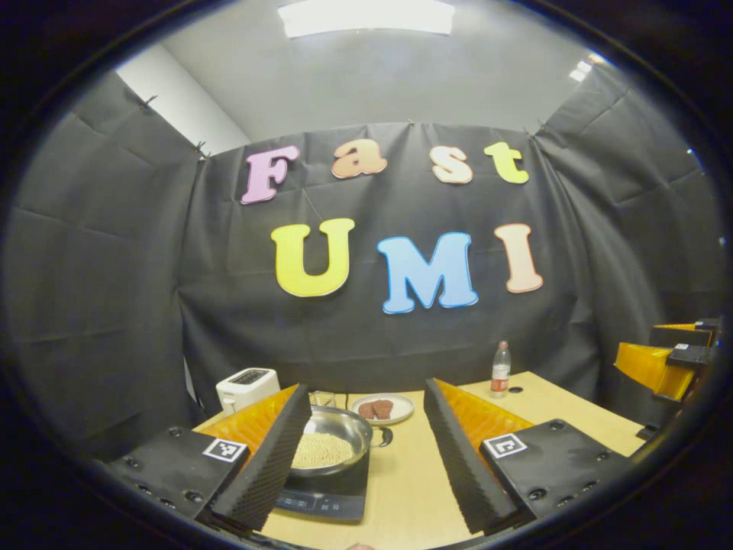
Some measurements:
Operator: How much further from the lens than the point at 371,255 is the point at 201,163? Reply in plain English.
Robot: My estimate is 7.1 inches.
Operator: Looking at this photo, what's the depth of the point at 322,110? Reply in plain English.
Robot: Roughly 85.9 inches.
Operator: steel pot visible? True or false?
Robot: True.
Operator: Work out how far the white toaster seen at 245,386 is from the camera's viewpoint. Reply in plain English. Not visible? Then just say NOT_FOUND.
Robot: 23.2 inches from the camera.
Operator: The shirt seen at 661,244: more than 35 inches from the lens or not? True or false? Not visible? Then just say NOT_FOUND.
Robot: NOT_FOUND
